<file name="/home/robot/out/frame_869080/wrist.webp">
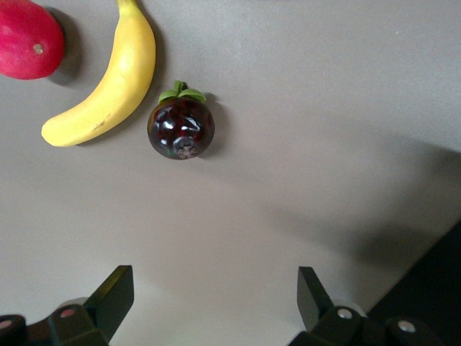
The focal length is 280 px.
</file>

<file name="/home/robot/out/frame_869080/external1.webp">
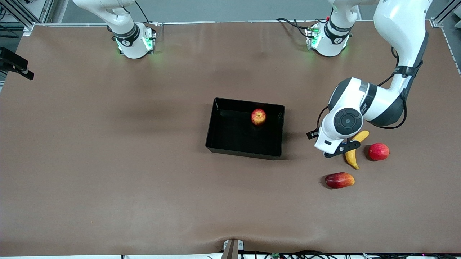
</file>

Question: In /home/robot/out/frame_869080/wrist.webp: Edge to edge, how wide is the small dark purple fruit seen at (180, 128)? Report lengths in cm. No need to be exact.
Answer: approximately 6 cm

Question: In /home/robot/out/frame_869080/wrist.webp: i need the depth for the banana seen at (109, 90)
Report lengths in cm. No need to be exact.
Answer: approximately 26 cm

